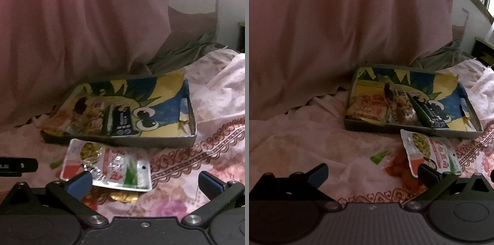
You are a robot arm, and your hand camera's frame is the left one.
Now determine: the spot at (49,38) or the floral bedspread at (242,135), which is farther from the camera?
The spot at (49,38).
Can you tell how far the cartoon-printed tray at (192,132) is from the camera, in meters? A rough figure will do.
Approximately 0.31 m.
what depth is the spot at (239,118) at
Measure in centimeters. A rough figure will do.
Approximately 32 cm.
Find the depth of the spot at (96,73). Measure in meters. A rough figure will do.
Approximately 0.54 m.
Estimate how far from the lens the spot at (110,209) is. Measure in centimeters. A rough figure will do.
Approximately 24 cm.
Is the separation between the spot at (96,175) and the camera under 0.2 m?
No.
